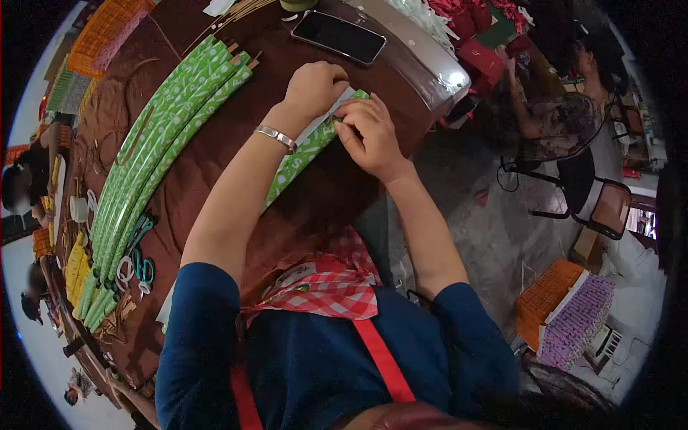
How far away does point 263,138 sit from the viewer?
24.5cm

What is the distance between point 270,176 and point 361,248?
0.286m

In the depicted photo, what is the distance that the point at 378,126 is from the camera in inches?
10.30

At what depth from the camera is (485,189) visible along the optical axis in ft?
3.387

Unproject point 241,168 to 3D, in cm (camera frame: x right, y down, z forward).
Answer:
(-10.7, -5.6, 22.3)

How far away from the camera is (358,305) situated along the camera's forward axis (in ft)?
0.794

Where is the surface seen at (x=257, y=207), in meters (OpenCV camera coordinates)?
(-0.102, -0.015, 0.268)

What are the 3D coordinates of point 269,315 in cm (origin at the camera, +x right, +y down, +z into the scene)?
(-7.5, 10.6, 21.8)

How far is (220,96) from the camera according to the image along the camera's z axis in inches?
11.90

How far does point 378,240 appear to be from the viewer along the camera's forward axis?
0.512m

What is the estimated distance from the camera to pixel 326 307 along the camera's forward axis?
9.00 inches

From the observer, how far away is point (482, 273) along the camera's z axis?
3.790 feet

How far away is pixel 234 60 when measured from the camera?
0.276 metres

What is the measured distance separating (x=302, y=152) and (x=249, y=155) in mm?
97
